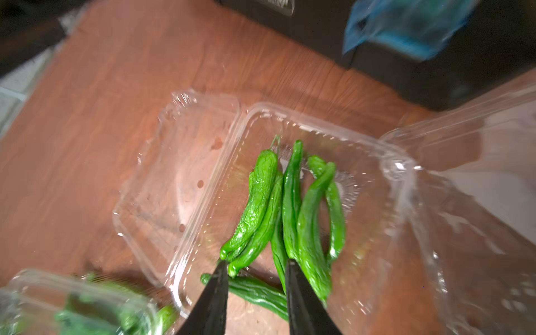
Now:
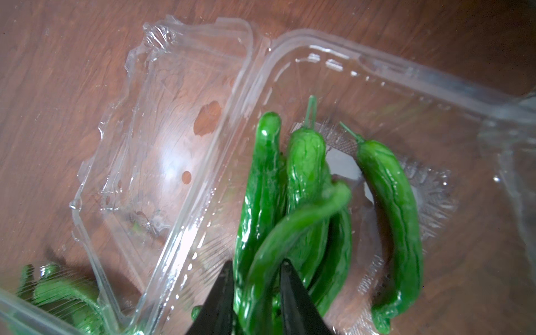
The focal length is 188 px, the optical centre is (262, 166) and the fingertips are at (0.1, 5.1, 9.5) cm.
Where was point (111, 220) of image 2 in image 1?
[141, 223]
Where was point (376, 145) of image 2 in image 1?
[315, 157]
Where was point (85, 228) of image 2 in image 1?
[124, 226]
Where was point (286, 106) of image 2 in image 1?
[259, 139]
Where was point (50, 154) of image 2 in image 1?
[95, 187]
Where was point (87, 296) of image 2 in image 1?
[126, 287]
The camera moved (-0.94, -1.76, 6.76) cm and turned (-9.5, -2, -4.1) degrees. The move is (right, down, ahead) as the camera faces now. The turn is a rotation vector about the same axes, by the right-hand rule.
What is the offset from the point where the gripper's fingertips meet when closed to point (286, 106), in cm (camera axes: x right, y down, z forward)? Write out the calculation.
Same point in image 1: (259, 139)
Lens distortion: small
With the camera's turn undone = (259, 139) rotated by (9.5, 2, 4.1) degrees = (269, 106)
Shift in x = 269 - 286 = -17 px
Pixels from centre = 269 - 262 = 7 px
Depth = (focal length · move right - pixels from centre · move ahead) / shift = (188 · (-0.94) - 7 · 6.76) / (-17) = (-176.72 - 47.32) / (-17) = -224.04 / (-17) = 13.2 cm
Right of the camera ≈ 1.7 cm
Down from the camera ≈ -3.9 cm
Offset = (right, down, depth) - fingertips = (1.7, -3.9, 13.2) - (0.1, 5.1, 9.5) = (1.6, -9.0, 3.7) cm
Would closing now pinch that exact spot? no
